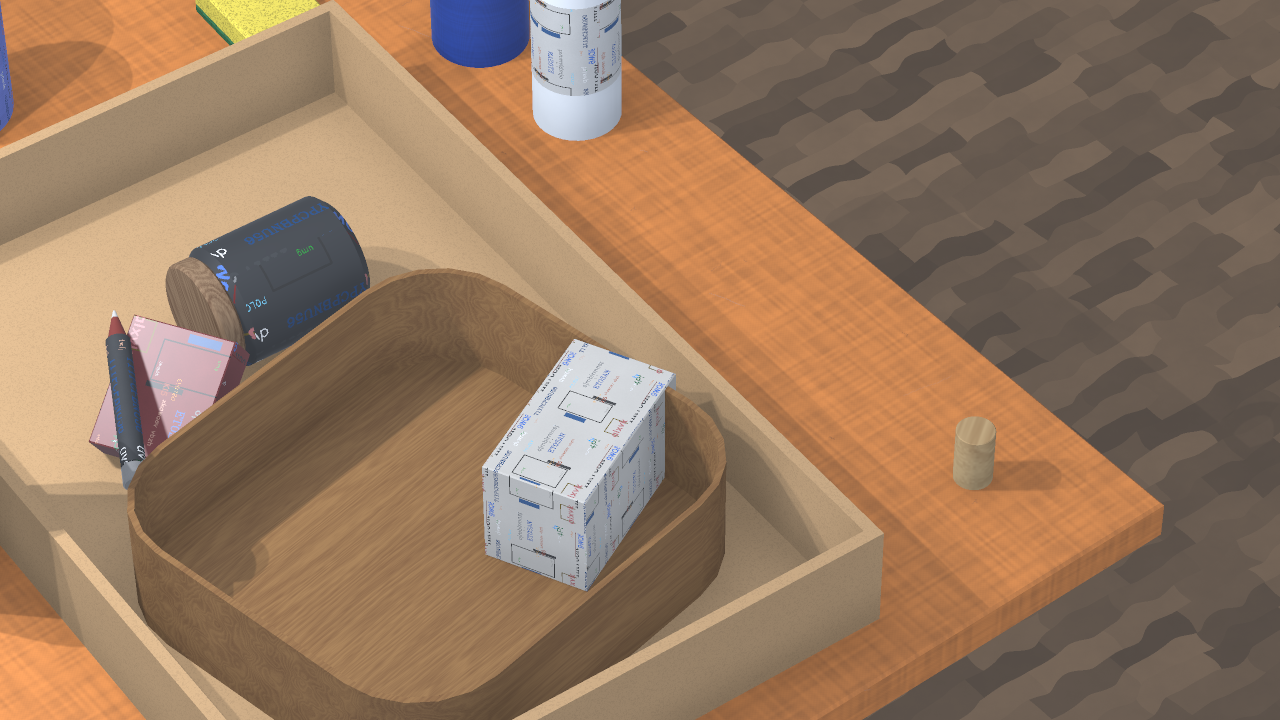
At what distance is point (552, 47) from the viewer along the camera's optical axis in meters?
2.957

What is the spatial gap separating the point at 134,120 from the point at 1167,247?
1304 mm

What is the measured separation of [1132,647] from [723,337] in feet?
2.857

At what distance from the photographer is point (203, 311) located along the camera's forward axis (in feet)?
9.207

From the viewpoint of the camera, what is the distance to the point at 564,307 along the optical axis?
287.5 centimetres

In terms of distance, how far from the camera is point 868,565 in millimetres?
2662

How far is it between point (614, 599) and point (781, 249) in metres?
0.387

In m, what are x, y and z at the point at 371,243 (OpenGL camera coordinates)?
(-0.175, 0.076, -2.935)

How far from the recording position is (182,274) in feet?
9.219

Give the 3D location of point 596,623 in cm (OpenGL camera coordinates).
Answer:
(-2.5, -15.4, -262.6)

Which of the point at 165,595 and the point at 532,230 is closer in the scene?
the point at 165,595

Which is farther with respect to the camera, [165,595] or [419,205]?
[419,205]

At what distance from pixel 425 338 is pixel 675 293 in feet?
0.572

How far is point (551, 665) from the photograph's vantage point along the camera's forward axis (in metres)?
2.608

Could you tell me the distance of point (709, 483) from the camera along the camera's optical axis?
2.736m

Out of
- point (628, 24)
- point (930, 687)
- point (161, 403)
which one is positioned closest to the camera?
point (161, 403)

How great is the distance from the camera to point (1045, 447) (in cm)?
280.5

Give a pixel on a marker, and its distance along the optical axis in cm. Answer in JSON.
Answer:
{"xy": [124, 400], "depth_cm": 274.2}

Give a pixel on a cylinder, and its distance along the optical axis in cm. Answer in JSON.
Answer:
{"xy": [974, 453], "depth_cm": 275.6}
